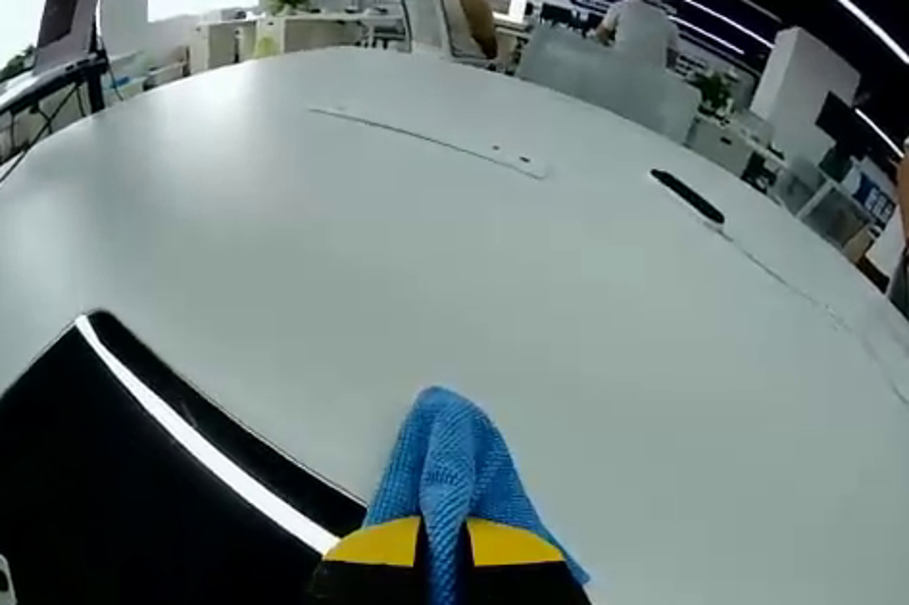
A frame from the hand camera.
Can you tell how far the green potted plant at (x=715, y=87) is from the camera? The camera is 193.7 cm from the green potted plant at (x=715, y=87).
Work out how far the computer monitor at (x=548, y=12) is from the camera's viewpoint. Looks like 431.4 cm.
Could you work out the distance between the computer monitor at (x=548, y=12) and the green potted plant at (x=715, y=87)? Around 382.6 cm.
